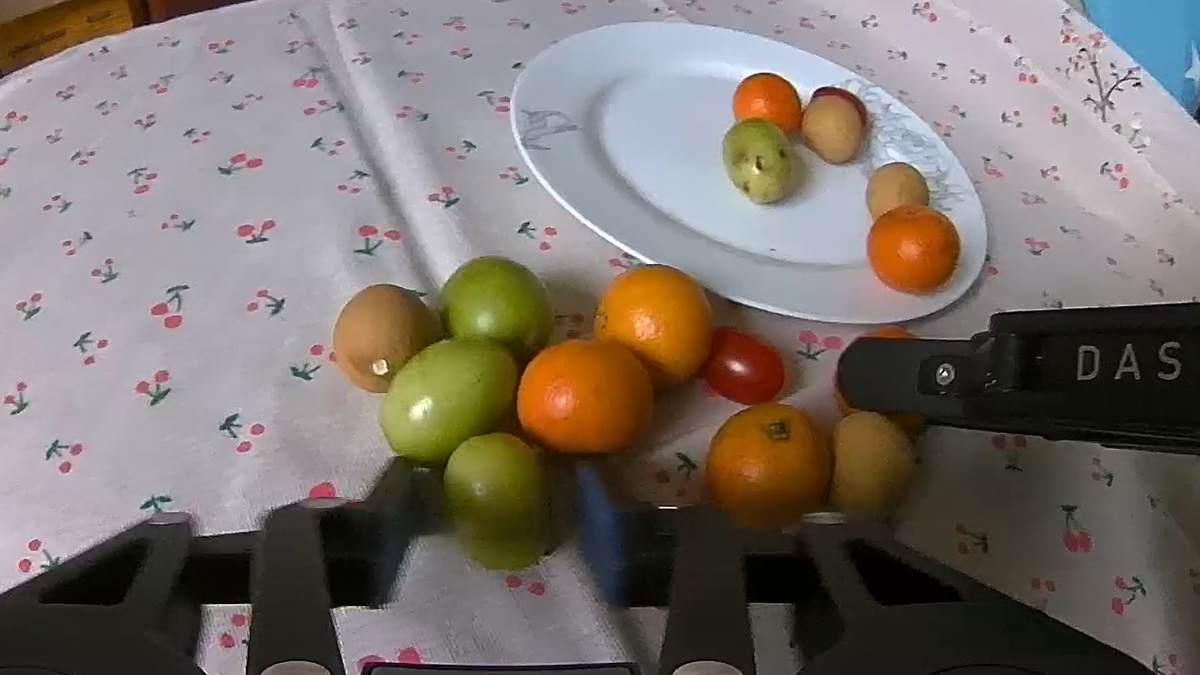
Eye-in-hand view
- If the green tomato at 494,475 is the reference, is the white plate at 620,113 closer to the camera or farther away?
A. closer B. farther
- B
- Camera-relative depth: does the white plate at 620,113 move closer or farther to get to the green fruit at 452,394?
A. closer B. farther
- A
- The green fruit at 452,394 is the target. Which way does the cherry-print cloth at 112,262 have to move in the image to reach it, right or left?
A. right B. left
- A
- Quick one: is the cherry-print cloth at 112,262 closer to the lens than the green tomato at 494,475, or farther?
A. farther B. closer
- A
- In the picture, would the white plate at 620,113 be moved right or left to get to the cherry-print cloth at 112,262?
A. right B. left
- B
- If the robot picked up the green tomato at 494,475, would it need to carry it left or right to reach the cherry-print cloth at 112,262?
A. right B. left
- B
